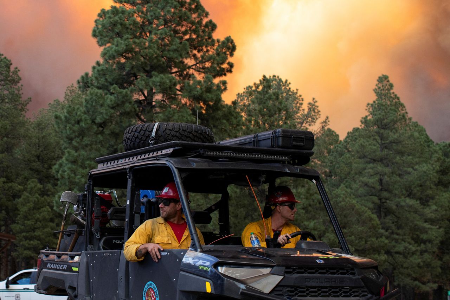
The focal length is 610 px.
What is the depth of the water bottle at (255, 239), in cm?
589.1
